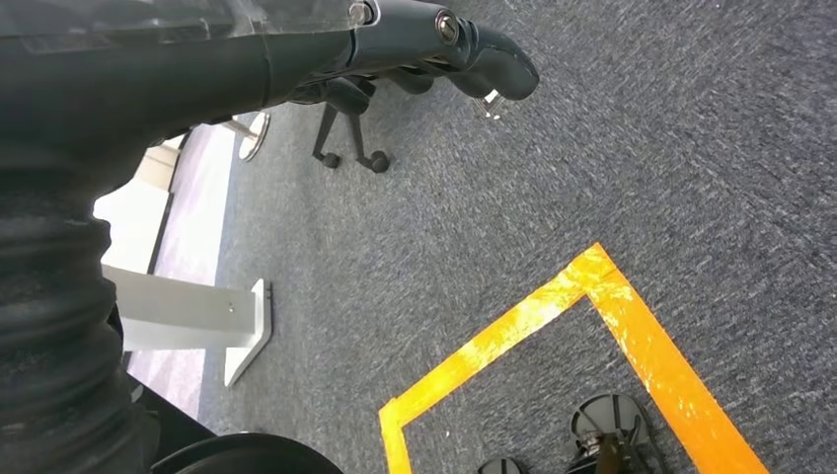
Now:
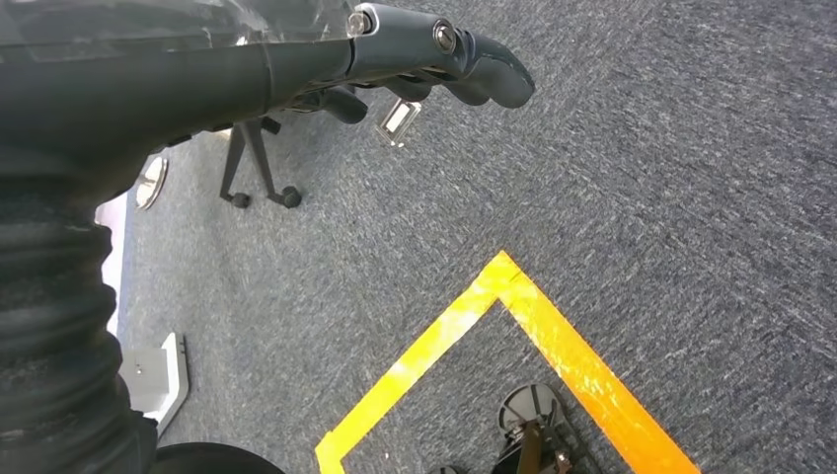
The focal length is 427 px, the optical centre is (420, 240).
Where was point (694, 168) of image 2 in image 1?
out of view
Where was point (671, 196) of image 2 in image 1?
[828, 204]
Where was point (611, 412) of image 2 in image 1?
[707, 444]
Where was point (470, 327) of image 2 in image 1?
[550, 320]
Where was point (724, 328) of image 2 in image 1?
out of view
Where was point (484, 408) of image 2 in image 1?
[555, 407]
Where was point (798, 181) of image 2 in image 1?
out of view
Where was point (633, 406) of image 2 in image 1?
[737, 443]
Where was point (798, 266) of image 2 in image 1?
out of view
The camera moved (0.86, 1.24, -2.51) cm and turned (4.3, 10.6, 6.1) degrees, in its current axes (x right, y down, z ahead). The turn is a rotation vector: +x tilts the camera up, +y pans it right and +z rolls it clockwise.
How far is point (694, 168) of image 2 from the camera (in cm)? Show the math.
In image 1: out of view, so can't triangulate
Depth by eye: about 45.4 cm
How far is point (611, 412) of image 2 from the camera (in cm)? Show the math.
In image 1: (707, 444)
Lens distortion: small
Corrected for the turn = (707, 444) rotated by (-4.3, -10.6, -6.1) degrees = (631, 435)
Shift in y = 435 - 412 = 23 px
Pixels from centre = 435 - 240 = 195 px
Depth = (focal length * move down - pixels from centre * move ahead) / shift = (427 * 1.24 - 195 * (-2.51)) / 23 = (529.48 - (-489.45)) / 23 = 1018.93 / 23 = 44.3 cm
